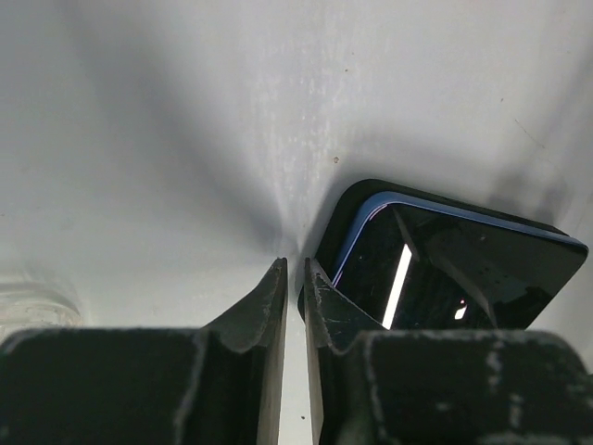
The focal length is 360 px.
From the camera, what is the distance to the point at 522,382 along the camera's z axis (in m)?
0.031

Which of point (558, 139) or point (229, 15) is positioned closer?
point (229, 15)

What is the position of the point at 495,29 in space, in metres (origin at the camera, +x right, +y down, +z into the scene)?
(0.073, -0.073, 0.133)

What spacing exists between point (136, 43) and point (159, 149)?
31 mm

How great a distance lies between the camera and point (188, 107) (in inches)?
4.48

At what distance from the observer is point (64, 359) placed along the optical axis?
0.106 feet

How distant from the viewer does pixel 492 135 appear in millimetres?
158

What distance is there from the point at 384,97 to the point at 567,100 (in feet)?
0.307

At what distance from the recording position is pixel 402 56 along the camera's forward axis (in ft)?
0.417

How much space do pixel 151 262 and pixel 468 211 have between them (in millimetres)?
133

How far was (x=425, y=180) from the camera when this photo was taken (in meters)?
0.159

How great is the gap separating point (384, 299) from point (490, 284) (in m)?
0.060

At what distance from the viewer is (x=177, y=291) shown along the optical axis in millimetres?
147

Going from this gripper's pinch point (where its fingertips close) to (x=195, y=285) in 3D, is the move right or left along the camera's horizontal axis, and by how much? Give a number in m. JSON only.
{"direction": "left", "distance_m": 0.041}

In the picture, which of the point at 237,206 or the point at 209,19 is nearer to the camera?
the point at 209,19

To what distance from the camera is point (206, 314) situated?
0.158 meters

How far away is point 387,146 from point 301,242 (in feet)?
0.173

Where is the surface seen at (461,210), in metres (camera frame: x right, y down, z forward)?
(0.070, -0.006, 0.156)

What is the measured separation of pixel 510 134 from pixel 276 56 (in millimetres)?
112

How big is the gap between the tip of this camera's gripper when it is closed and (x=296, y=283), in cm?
1.8

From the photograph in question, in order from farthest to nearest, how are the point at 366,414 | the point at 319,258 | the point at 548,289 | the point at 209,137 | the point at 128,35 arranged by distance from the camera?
the point at 548,289
the point at 319,258
the point at 209,137
the point at 128,35
the point at 366,414

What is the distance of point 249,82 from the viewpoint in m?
0.116

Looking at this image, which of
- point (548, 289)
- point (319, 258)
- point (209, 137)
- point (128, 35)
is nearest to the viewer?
point (128, 35)

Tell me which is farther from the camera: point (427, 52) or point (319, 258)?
point (319, 258)

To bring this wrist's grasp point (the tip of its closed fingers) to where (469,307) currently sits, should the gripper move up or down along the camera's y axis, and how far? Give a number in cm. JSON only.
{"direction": "down", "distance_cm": 2.4}

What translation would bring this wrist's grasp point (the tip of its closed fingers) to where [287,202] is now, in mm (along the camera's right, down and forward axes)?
(-3, -27, -7)

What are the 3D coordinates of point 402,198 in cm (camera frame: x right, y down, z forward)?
(4.0, -1.0, 14.2)
